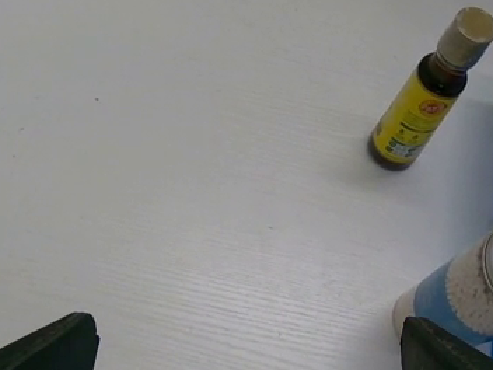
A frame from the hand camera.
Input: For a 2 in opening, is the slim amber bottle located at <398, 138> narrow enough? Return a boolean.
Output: true
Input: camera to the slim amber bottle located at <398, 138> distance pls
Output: 43.2 cm
